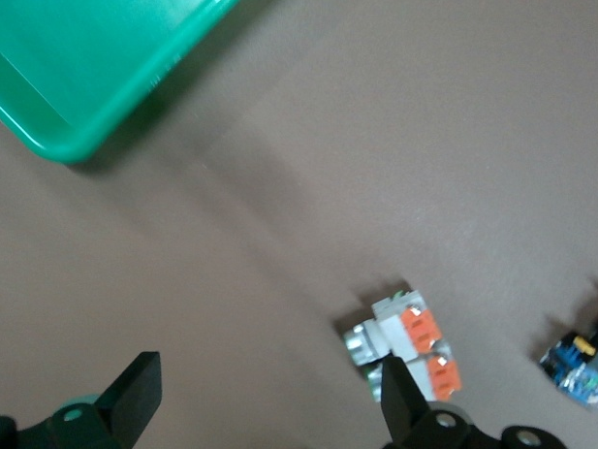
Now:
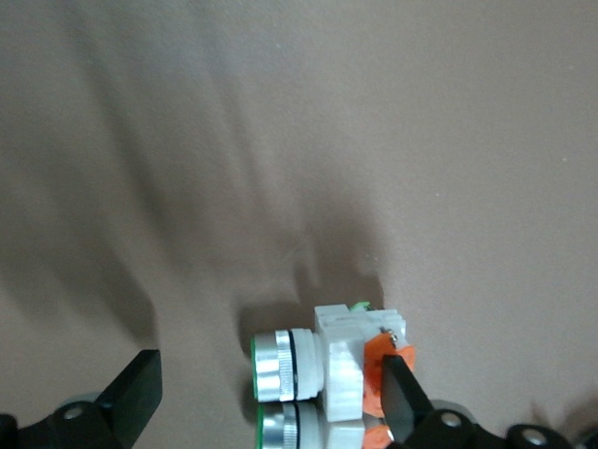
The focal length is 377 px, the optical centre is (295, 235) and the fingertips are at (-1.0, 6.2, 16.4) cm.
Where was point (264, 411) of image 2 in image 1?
[365, 370]
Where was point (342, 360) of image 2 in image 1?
[392, 328]
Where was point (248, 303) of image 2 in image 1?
[335, 316]
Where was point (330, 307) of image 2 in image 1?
[380, 302]
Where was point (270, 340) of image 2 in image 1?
[351, 332]
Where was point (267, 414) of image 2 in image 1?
[370, 371]
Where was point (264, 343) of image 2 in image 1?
[349, 335]
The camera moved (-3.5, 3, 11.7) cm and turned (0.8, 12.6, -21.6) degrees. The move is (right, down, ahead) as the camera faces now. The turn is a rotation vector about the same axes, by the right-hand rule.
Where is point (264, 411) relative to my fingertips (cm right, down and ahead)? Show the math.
Match in image 1: (365, 370)
Lens distortion: small
With the camera's turn undone = (365, 370) rotated by (-0.8, -12.6, 21.6) degrees = (228, 377)
Disparity in x = 228 - 264 = -36 px
Pixels from centre = 228 - 295 = -67 px
Depth = (focal length * move right - pixels from centre * move ahead) / disparity = (377 * (-3.5) - (-67) * 11.7) / (-36) = (-1319.5 - (-783.9)) / (-36) = -535.6 / (-36) = 14.9 cm
Right of the camera = (x - centre x) * depth / focal length = (264 - 295) * 14.9 / 377 = -1.2 cm
Down from the camera = (y - centre y) * depth / focal length = (411 - 235) * 14.9 / 377 = 7.0 cm
From the fingertips = (right, down, depth) - fingertips = (-1.2, 7.0, 14.9) - (-1.0, 6.2, 16.4) = (-0.2, 0.8, -1.5) cm
Would closing now pinch that exact spot? yes
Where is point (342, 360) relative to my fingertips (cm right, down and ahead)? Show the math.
Match in image 1: (392, 328)
Lens distortion: small
With the camera's turn undone = (392, 328) rotated by (-0.8, -12.6, 21.6) degrees = (268, 345)
Disparity in x = 268 - 342 = -74 px
Pixels from centre = 268 - 295 = -27 px
Depth = (focal length * move right - pixels from centre * move ahead) / disparity = (377 * (-3.5) - (-27) * 11.7) / (-74) = (-1319.5 - (-315.9)) / (-74) = -1003.6 / (-74) = 13.6 cm
Right of the camera = (x - centre x) * depth / focal length = (342 - 295) * 13.6 / 377 = 1.7 cm
Down from the camera = (y - centre y) * depth / focal length = (360 - 235) * 13.6 / 377 = 4.5 cm
From the fingertips = (right, down, depth) - fingertips = (1.7, 4.5, 13.6) - (-1.0, 6.2, 16.4) = (2.7, -1.7, -2.8) cm
Would closing now pinch that exact spot? no
